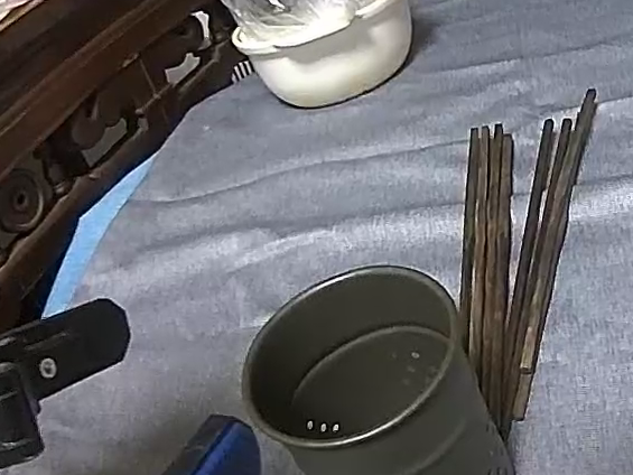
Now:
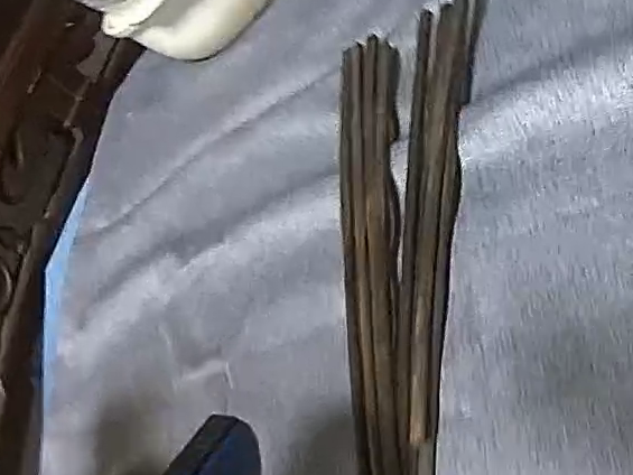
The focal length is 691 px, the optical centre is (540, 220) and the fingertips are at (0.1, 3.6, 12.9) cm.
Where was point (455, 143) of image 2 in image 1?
[568, 203]
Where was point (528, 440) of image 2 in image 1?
[612, 381]
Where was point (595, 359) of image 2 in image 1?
out of view
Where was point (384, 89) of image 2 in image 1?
[508, 160]
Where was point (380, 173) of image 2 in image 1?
[502, 208]
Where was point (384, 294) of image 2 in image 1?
[501, 280]
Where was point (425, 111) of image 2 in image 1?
[549, 177]
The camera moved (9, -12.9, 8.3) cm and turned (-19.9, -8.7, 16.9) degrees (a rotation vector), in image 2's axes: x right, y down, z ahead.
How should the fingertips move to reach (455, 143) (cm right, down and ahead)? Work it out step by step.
In image 1: (568, 203)
Lens distortion: small
Corrected for the turn = (568, 203) rotated by (19.9, 8.7, -16.9) degrees = (636, -74)
Parallax in y = -74 - 143 = -217 px
Pixels from centre = -74 - 220 = -294 px
Depth = (focal length * move down - pixels from centre * move ahead) / parallax = (691 * (-12.9) - (-294) * 8.3) / (-217) = (-8913.9 - (-2440.2)) / (-217) = -6473.7 / (-217) = 29.8 cm
Right of the camera = (x - centre x) * depth / focal length = (455 - 540) * 29.8 / 691 = -3.7 cm
Down from the camera = (y - centre y) * depth / focal length = (143 - 220) * 29.8 / 691 = -3.3 cm
From the fingertips = (right, down, depth) - fingertips = (-3.7, -3.3, 29.8) - (0.1, 3.6, 12.9) = (-3.8, -6.9, 16.9) cm
Between the fingers? no
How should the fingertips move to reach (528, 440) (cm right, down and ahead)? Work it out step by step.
In image 1: (612, 381)
Lens distortion: small
Corrected for the turn = (612, 381) rotated by (19.9, 8.7, -16.9) degrees = (728, 98)
Parallax in y = 98 - 440 = -342 px
Pixels from centre = 98 - 220 = -122 px
Depth = (focal length * move down - pixels from centre * move ahead) / parallax = (691 * (-12.9) - (-122) * 8.3) / (-342) = (-8913.9 - (-1012.6)) / (-342) = -7901.3 / (-342) = 23.1 cm
Right of the camera: about -0.4 cm
Down from the camera: about 7.6 cm
From the fingertips = (right, down, depth) - fingertips = (-0.4, 7.6, 23.1) - (0.1, 3.6, 12.9) = (-0.5, 4.0, 10.2) cm
Between the fingers? no
